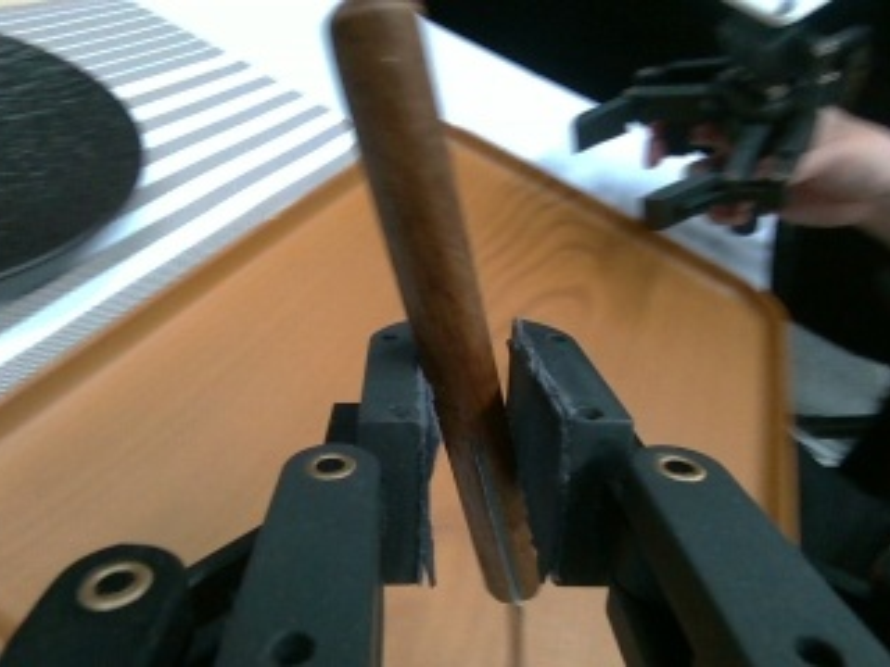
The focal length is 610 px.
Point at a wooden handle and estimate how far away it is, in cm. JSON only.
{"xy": [404, 115], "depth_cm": 7.5}
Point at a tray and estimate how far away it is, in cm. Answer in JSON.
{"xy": [134, 448], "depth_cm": 20.1}
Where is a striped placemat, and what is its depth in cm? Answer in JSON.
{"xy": [243, 145], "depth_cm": 35.3}
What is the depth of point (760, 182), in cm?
31.1
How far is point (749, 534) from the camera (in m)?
0.06
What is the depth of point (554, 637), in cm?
19.9
